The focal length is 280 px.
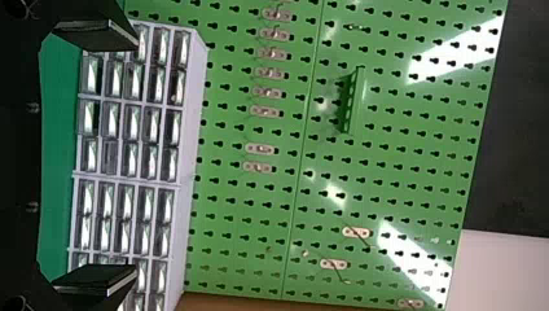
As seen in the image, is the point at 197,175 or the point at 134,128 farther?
the point at 197,175

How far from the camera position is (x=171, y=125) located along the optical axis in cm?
55.2

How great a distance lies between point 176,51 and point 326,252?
0.620 metres

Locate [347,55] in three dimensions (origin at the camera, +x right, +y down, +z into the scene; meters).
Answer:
(0.187, -0.268, 0.725)

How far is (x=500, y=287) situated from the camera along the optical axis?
3.908ft

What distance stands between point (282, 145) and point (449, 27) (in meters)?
0.542

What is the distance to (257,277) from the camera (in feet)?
2.520

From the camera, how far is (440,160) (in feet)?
2.506

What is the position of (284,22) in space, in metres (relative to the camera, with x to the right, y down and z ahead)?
(0.021, -0.346, 0.711)

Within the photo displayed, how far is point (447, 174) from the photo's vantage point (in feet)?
2.565

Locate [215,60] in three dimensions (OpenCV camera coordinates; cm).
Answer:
(-15.4, -24.9, 71.0)

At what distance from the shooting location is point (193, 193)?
74.0 cm

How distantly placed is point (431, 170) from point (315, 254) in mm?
403

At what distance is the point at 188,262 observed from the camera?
755 mm

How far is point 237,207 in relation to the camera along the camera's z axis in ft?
2.455

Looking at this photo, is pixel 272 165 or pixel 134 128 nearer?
pixel 134 128

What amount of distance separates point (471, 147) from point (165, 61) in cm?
80.1

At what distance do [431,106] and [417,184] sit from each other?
21.4 centimetres

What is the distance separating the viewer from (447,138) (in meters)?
0.757

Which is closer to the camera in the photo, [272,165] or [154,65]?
[154,65]

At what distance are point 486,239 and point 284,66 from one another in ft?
3.732
